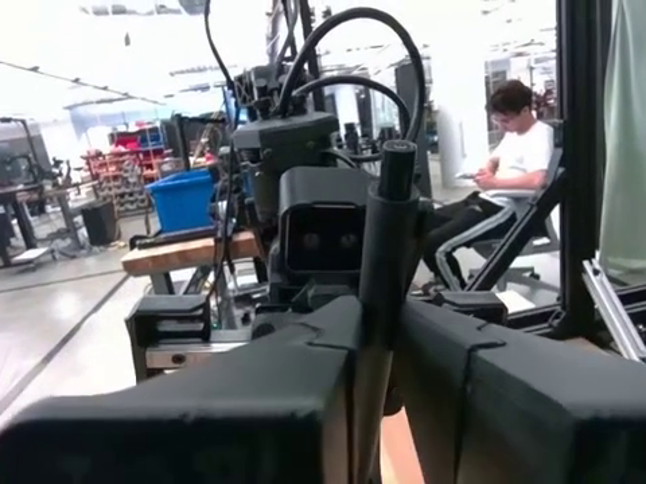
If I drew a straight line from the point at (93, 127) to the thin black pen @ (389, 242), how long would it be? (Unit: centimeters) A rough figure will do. 562 centimeters
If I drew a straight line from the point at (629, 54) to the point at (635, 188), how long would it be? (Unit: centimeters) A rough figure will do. 75 centimeters
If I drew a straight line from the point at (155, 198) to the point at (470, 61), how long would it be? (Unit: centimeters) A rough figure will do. 355 centimeters
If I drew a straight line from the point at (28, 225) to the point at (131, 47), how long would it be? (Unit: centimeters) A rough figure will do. 230 centimeters
